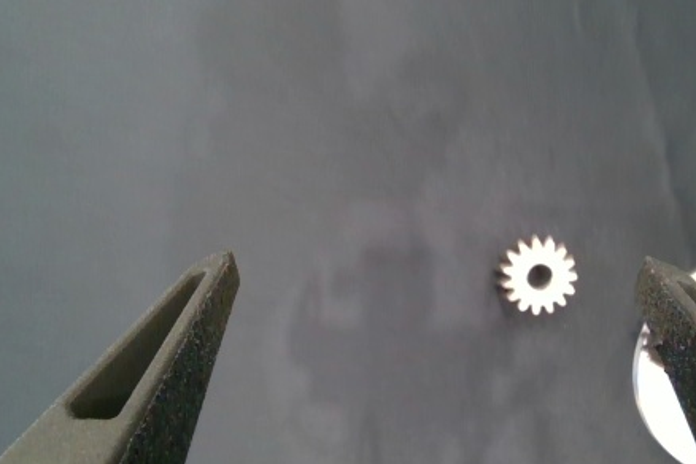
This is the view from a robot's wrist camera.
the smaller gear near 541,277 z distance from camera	29 centimeters
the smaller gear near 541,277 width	4 centimeters
